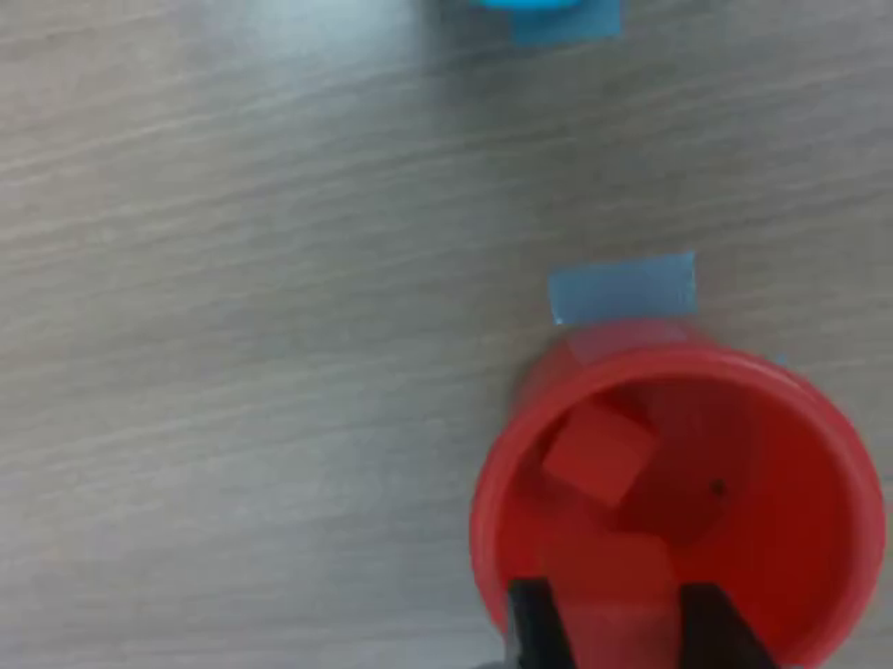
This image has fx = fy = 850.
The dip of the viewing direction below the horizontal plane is 76 degrees.
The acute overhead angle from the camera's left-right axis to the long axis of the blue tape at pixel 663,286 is 7 degrees.
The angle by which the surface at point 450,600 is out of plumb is 90 degrees.
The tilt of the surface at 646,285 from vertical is 90 degrees.
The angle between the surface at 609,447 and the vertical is 88 degrees.
